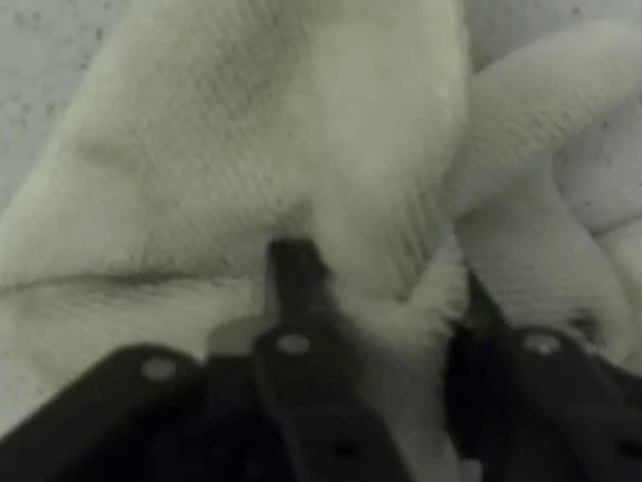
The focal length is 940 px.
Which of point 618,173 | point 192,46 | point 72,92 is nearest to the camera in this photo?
point 192,46

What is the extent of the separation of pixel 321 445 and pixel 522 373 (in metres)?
0.037

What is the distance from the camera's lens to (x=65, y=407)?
111 mm

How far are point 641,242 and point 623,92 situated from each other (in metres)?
0.037

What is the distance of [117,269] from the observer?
0.176 metres

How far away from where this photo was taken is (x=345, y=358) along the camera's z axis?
0.129 meters

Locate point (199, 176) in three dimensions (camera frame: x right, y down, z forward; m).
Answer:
(-0.022, -0.012, 0.169)

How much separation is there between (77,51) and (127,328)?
0.057 metres

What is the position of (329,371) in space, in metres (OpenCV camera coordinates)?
(0.001, 0.017, 0.124)

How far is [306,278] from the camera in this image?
5.97 inches

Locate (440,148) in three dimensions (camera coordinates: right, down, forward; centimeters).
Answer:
(1.9, -1.5, 15.7)

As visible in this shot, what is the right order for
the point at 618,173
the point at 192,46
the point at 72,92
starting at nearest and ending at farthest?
the point at 192,46, the point at 72,92, the point at 618,173

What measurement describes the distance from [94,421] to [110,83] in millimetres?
75

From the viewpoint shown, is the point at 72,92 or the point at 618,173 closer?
the point at 72,92

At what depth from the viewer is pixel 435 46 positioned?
154 mm

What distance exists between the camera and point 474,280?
0.156m

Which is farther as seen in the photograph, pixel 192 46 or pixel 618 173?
pixel 618 173

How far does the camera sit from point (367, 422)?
10.6 centimetres

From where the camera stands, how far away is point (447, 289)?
0.512ft

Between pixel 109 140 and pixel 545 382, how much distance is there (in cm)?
8.5

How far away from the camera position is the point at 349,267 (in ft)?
0.544
